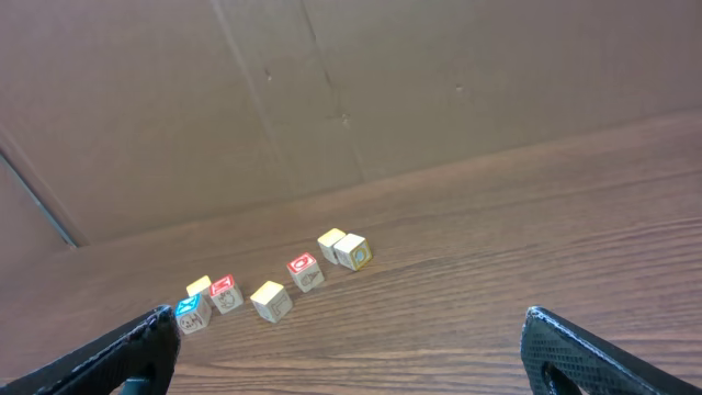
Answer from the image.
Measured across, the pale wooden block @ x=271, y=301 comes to 0.040 m.
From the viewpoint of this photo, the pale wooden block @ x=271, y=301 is 0.388 m away.
